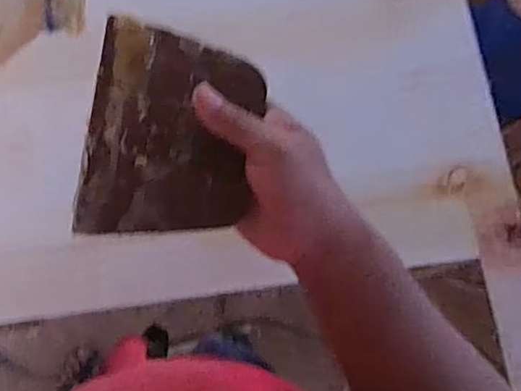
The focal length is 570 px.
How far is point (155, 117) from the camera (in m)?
0.377
